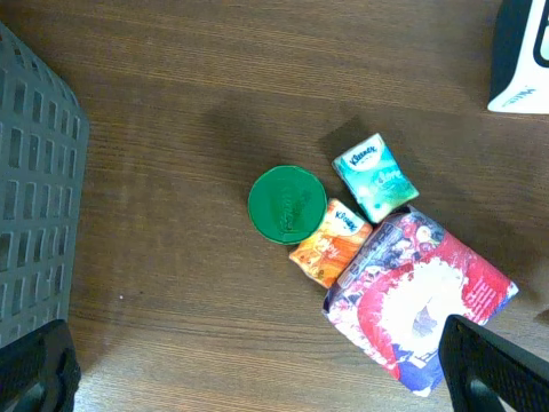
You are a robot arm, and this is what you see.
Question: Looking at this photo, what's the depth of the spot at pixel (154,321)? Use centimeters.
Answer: Depth: 38.9 centimeters.

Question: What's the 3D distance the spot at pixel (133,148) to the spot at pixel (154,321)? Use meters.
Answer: About 0.186 meters, straight-line.

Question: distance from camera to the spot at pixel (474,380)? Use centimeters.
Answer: 8.4 centimeters, roughly.

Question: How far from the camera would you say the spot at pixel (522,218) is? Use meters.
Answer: Approximately 0.394 meters.

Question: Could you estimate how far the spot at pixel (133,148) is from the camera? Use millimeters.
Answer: That's 394 millimeters.

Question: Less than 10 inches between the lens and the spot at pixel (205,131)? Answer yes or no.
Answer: no

